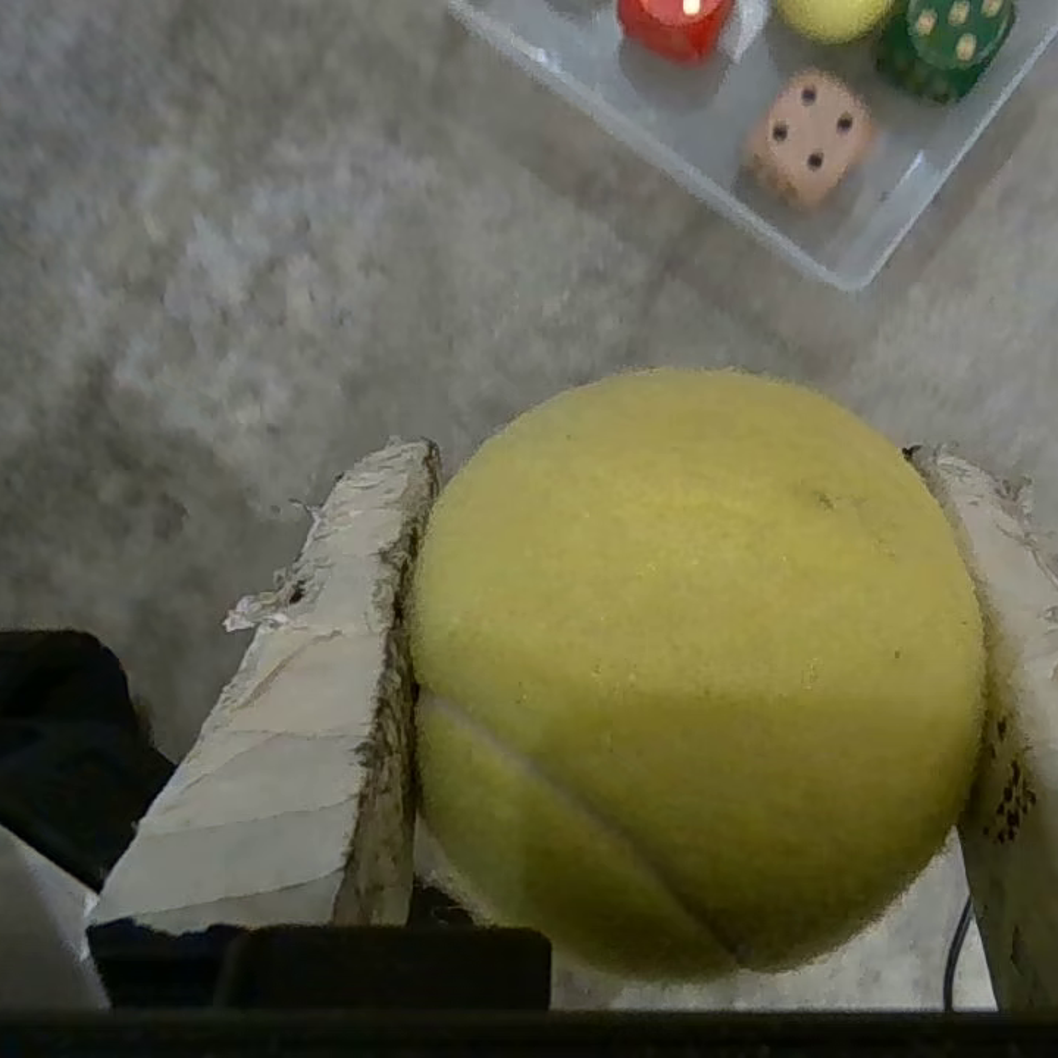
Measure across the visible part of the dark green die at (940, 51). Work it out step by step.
True size ≈ 5.6 cm
Edge pixels: (876, 51), (998, 51)
Size in the image = 998 - 876 = 122 px
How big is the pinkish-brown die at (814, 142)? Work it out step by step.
True size ≈ 4.6 cm
Edge pixels: (772, 105), (847, 171)
Size in the image = √((847 - 772)² + (171 - 105)²) = 100 px
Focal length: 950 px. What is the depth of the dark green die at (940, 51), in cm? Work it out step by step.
Distance = focal length · true size / size in the image = 950 · 5.6 / 122 = 43.6 cm
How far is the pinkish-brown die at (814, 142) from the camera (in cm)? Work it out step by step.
Distance = focal length · true size / size in the image = 950 · 4.6 / 100 = 43.7 cm
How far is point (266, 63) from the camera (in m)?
0.495
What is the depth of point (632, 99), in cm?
48.5
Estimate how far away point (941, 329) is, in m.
0.498
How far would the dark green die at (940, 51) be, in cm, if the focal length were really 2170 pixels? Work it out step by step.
Distance = focal length · true size / size in the image = 2170 · 5.6 / 122 = 99.6 cm
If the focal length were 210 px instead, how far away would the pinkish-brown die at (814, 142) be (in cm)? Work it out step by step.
Distance = focal length · true size / size in the image = 210 · 4.6 / 100 = 9.7 cm
